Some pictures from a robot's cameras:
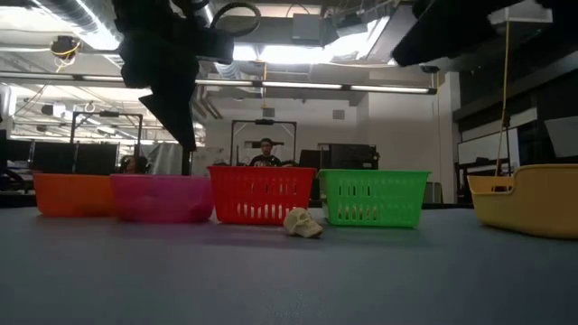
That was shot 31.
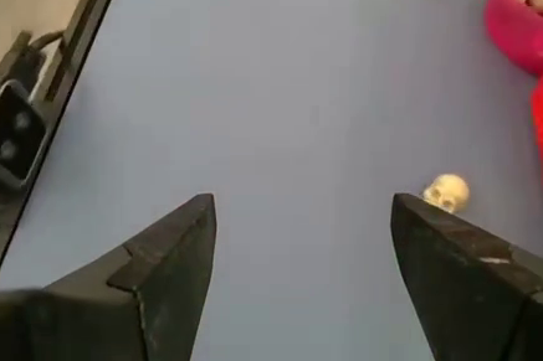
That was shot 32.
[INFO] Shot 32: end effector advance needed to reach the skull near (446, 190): 10 centimeters
